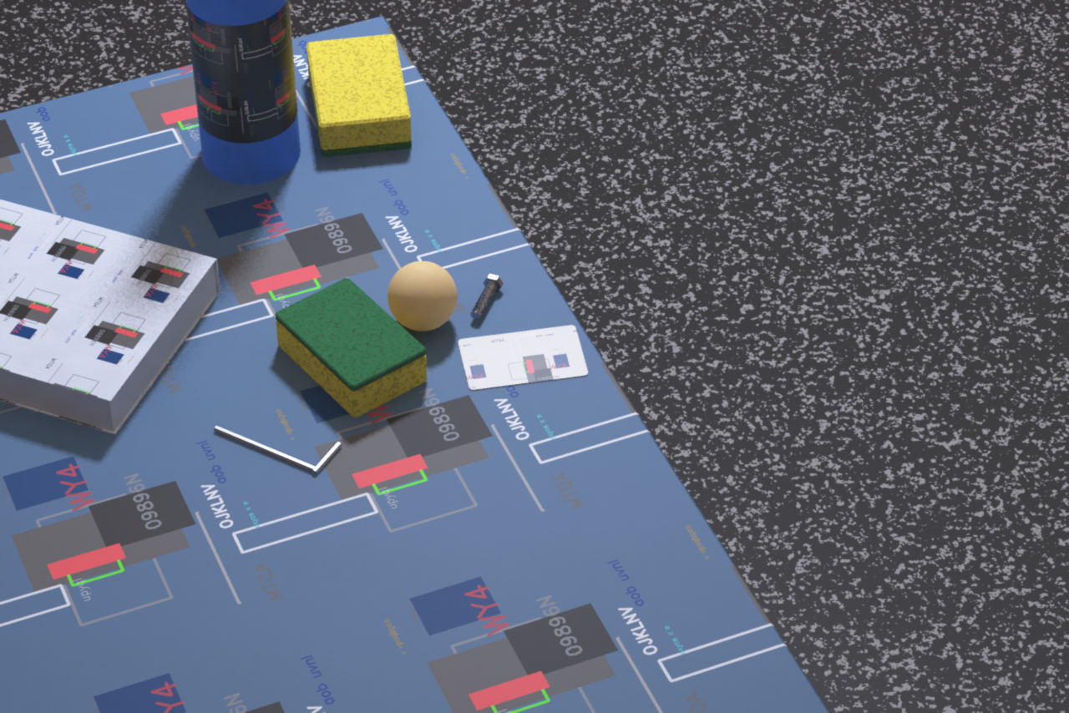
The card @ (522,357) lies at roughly 2.24 meters from the camera.
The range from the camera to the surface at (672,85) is 3.51 meters.
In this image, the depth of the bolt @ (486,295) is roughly 2.27 meters.
